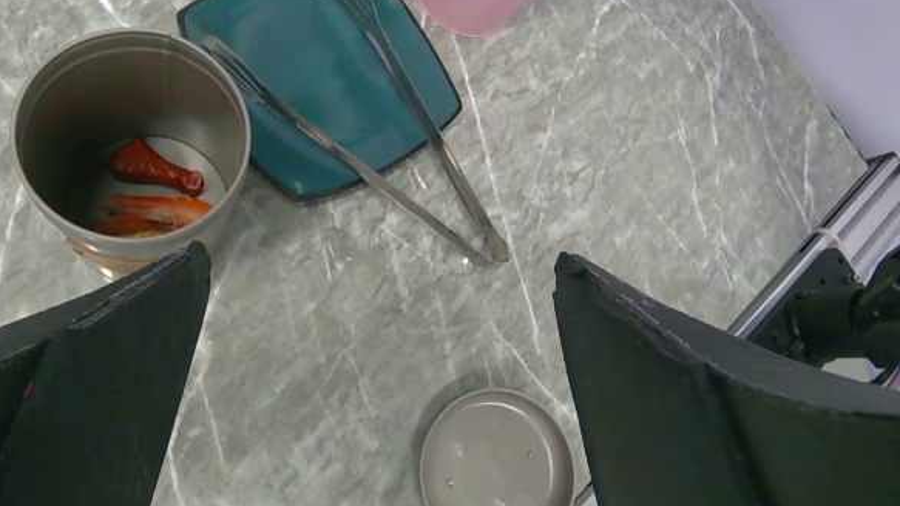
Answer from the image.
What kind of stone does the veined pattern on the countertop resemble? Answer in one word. Marble
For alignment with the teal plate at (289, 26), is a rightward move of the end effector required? No.
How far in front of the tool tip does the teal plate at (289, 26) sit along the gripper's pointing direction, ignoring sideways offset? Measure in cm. 32.0
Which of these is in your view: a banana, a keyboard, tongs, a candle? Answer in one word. Tongs
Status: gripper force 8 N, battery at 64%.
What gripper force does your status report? 8 N
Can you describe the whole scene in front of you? A grey countertop with white veins holds a deep metal pot with a few food items inside, next to a dark-edged plate with metal tongs lying across it. A round grey lid-like object sits near the bottom, and part of something pink shows at the top. Two dark gripper fingers reach in from the lower left and right.
